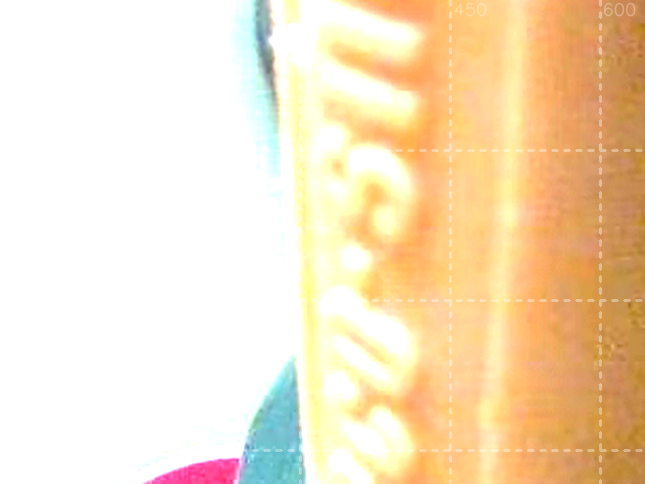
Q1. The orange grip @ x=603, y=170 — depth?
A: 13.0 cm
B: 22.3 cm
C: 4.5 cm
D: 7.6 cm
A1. C

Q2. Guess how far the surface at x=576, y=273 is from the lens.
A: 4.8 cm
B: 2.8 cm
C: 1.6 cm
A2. A

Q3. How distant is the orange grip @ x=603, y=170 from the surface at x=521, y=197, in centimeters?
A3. 0.5 cm

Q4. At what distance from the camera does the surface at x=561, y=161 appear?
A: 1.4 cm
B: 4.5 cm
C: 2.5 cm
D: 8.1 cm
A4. B

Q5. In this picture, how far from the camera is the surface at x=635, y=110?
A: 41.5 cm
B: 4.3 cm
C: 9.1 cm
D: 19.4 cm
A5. B

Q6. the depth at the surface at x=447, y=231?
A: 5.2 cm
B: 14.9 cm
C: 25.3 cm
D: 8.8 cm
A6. A

